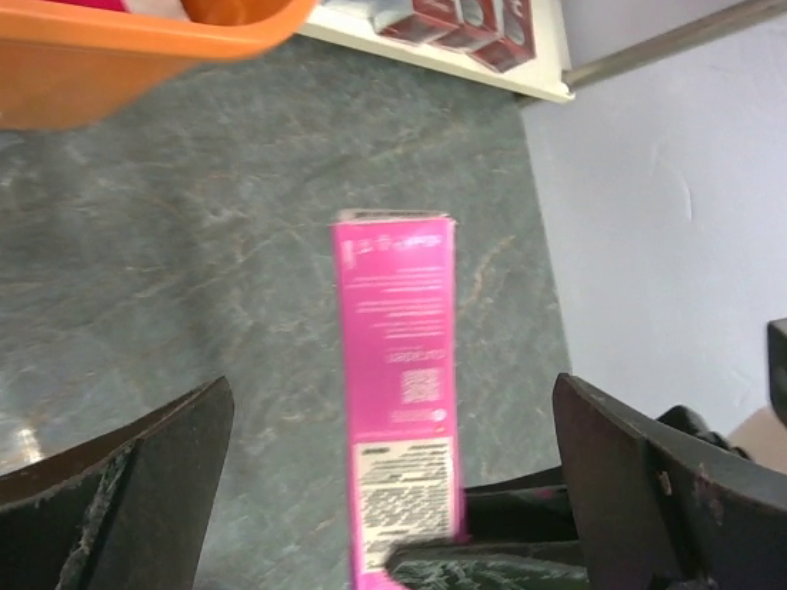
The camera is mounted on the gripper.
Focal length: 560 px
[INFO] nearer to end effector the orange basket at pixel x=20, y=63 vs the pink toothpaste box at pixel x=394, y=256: The pink toothpaste box.
